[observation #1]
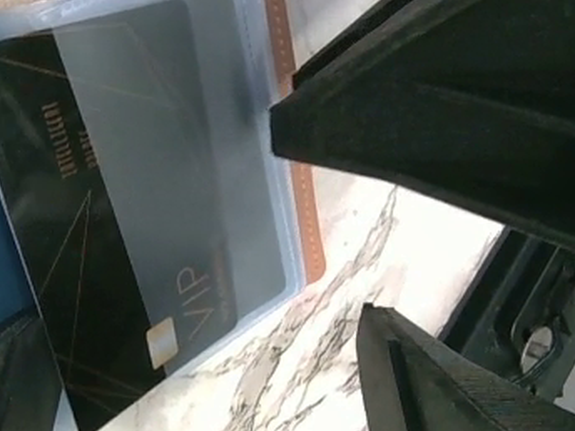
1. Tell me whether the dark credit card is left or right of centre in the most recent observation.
left
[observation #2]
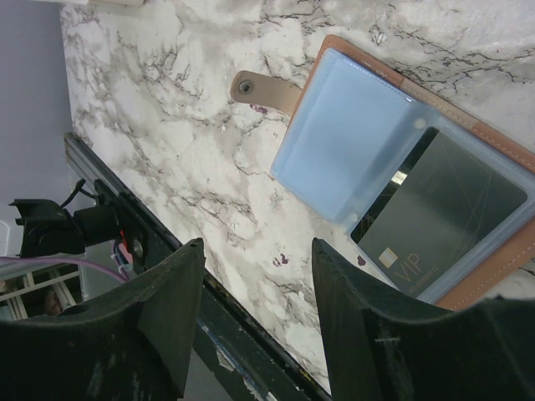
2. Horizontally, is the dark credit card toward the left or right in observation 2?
right
